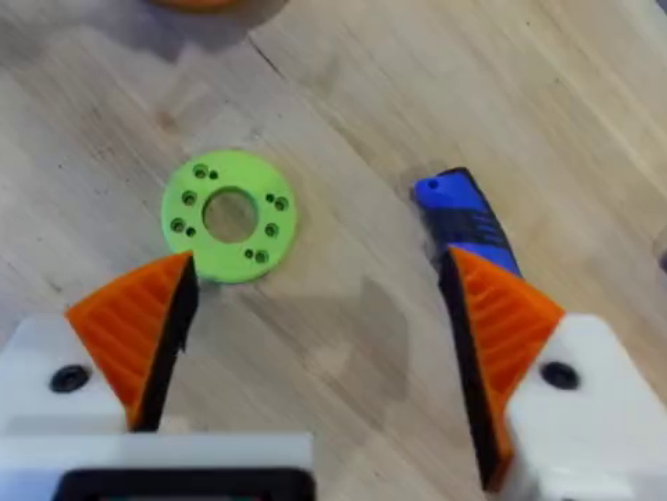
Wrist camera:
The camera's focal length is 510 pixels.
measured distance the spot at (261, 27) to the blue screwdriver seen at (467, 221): 20 cm
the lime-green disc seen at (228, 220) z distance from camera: 35 cm
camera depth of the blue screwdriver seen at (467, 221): 36 cm
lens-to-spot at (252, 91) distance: 36 cm
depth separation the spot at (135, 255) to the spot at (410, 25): 7 cm
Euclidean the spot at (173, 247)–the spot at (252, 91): 13 cm
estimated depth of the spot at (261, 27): 37 cm
